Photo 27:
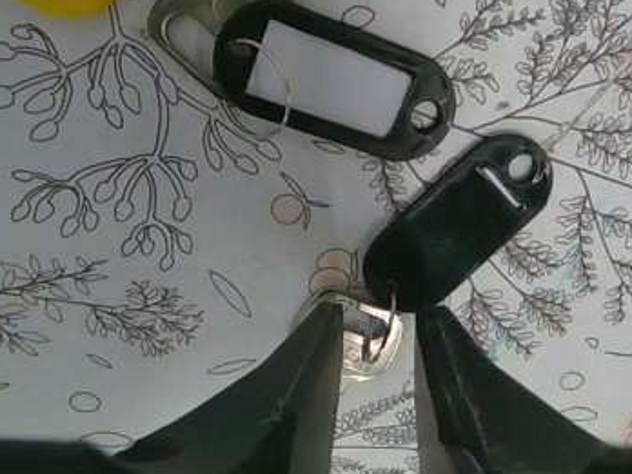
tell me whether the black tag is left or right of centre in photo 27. right
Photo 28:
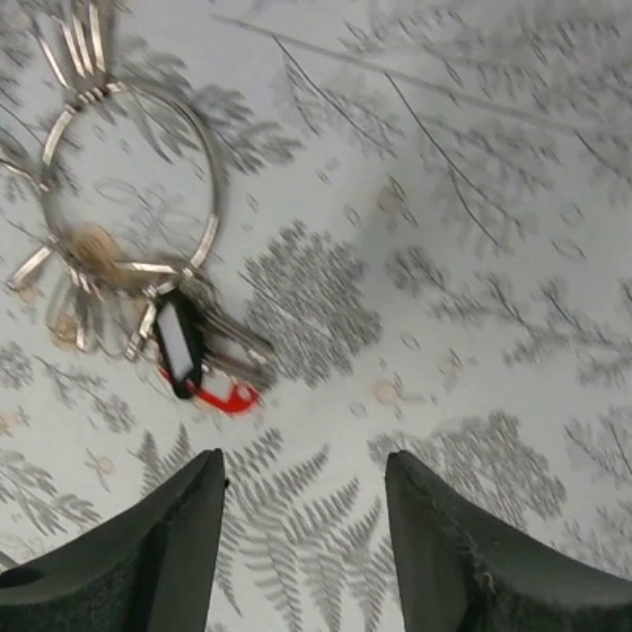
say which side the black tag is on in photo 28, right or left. left
